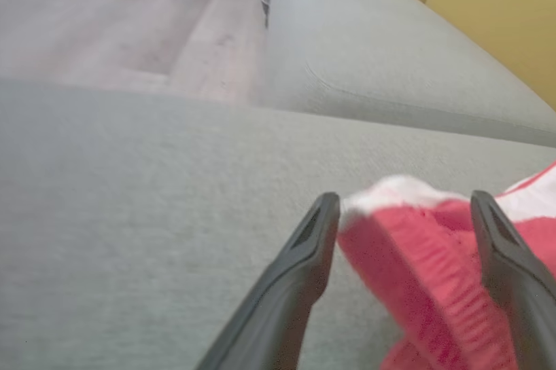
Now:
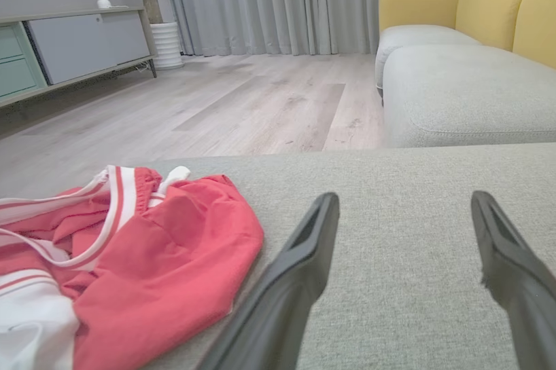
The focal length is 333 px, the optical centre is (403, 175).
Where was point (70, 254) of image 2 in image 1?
out of view
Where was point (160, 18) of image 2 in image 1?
out of view
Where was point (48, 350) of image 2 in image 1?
out of view
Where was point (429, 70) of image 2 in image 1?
[336, 0]
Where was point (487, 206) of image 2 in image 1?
on the gripper
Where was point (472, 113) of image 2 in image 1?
[388, 74]
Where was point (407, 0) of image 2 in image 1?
out of view
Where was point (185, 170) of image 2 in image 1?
out of view
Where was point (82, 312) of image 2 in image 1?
out of view
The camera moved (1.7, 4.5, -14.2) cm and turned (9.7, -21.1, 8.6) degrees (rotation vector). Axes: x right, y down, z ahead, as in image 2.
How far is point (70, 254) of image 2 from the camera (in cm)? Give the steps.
Same point in image 1: out of view, so can't triangulate
Depth: about 23.2 cm
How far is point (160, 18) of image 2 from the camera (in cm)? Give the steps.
Same point in image 1: out of view, so can't triangulate
Depth: about 270.4 cm
